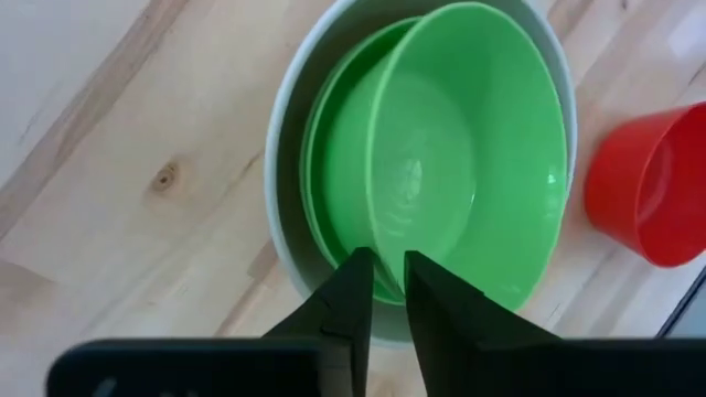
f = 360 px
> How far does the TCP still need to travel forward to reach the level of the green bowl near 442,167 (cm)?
6.3 cm
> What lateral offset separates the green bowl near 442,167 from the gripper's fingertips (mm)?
right: 29 mm
